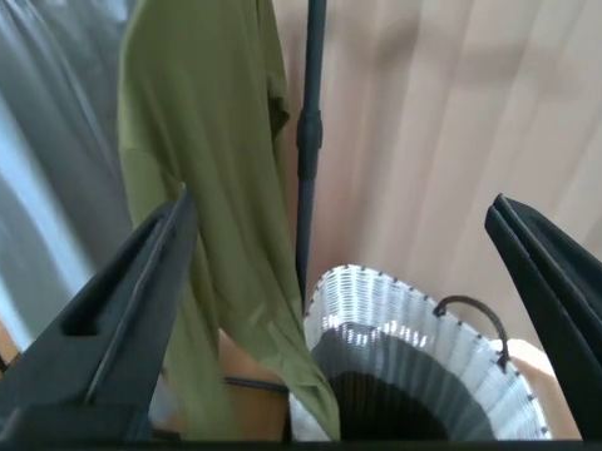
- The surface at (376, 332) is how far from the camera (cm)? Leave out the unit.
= 88.1
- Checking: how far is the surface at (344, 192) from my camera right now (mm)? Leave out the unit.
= 956
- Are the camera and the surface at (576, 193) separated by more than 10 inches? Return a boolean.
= true
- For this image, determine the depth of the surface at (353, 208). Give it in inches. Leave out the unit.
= 38.8
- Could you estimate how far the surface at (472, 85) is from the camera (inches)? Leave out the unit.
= 30.3
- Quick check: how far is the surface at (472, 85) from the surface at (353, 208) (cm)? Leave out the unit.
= 37.1
